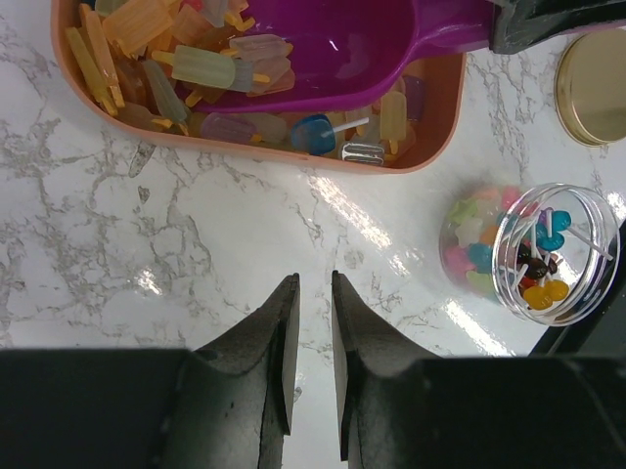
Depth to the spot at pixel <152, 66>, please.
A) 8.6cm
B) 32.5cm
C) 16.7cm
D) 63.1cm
C) 16.7cm
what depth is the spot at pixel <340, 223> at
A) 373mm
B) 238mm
B) 238mm
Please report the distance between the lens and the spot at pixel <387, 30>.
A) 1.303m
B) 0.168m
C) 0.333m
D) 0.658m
B) 0.168m
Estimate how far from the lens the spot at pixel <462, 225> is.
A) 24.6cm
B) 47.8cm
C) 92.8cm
A) 24.6cm
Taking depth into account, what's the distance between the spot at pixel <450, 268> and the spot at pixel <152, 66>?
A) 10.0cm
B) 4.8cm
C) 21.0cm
C) 21.0cm
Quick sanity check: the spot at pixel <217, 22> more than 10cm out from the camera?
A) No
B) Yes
B) Yes
